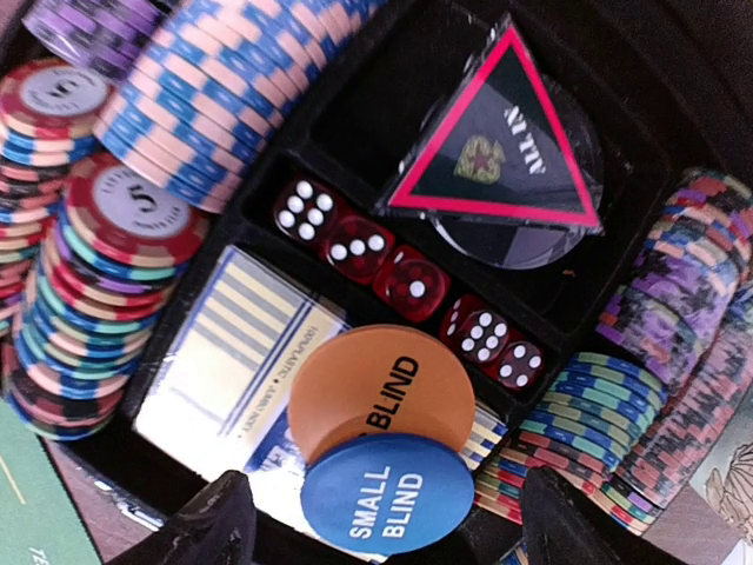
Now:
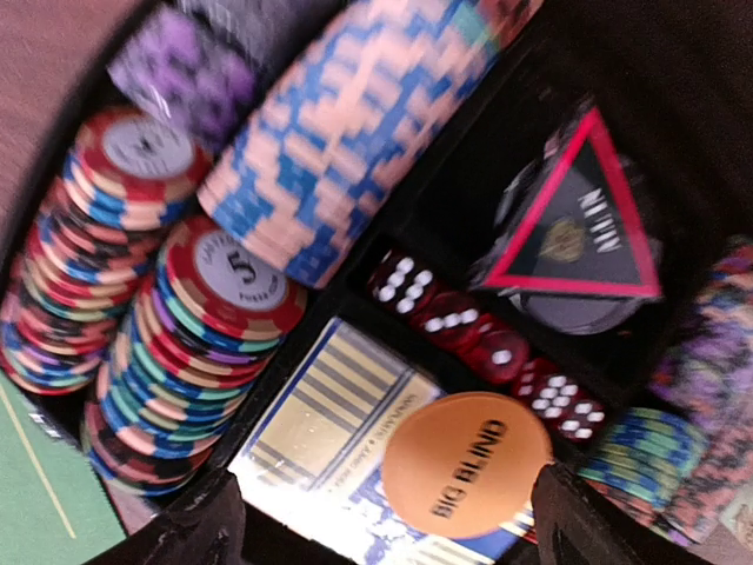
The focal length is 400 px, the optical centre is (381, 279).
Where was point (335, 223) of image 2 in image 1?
[216, 138]
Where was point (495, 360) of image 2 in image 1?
[411, 293]
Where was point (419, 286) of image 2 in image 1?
[320, 211]
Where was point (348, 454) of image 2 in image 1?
[254, 395]
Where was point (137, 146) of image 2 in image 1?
[52, 92]
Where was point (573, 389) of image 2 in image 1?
[503, 328]
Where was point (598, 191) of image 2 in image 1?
[516, 109]
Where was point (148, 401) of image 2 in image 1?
[51, 336]
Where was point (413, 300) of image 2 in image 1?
[315, 227]
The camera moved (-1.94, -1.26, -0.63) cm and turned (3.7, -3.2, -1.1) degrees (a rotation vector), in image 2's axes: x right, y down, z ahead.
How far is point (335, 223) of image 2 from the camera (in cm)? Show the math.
Same point in image 1: (216, 138)
Lens distortion: too large to triangulate
Estimated depth: about 8.3 cm
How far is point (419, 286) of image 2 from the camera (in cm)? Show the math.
Same point in image 1: (320, 211)
Lens distortion: small
With the camera's turn undone = (320, 211) rotated by (-3.7, 3.2, 1.1) degrees = (344, 237)
Shift in x = 344 - 419 = -75 px
Pixels from centre = 344 - 381 = -37 px
Depth = (focal length * move right - pixels from centre * move ahead) / shift = (400 * (-1.94) - (-37) * (-0.63)) / (-75) = (-776 - 23.31) / (-75) = -799.31 / (-75) = 10.7 cm
